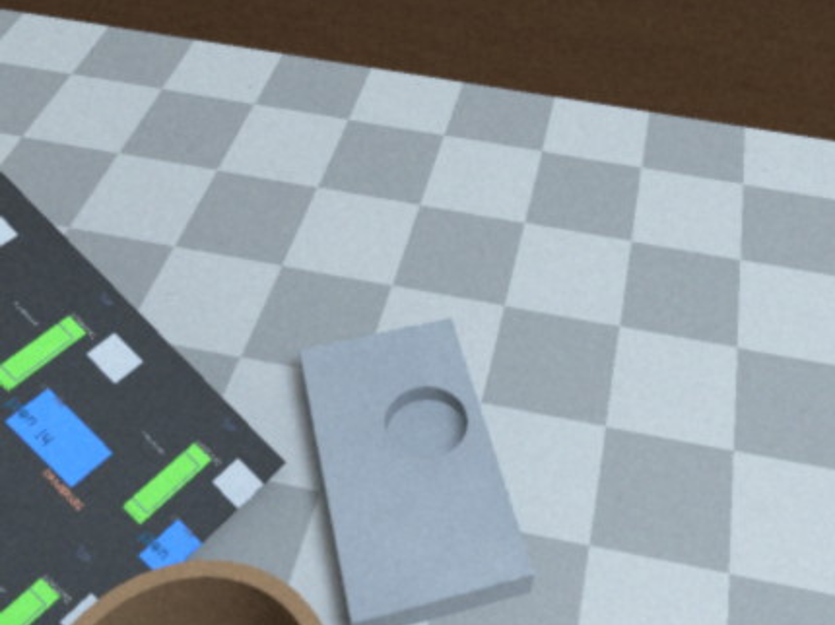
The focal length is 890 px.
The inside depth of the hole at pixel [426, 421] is 0.4 inches.
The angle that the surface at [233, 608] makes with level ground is 88 deg.
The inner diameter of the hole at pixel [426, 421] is 1.2 inches.
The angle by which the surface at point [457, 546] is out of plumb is 90 deg.
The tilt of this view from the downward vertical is 37 deg.
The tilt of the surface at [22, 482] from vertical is 64 deg.
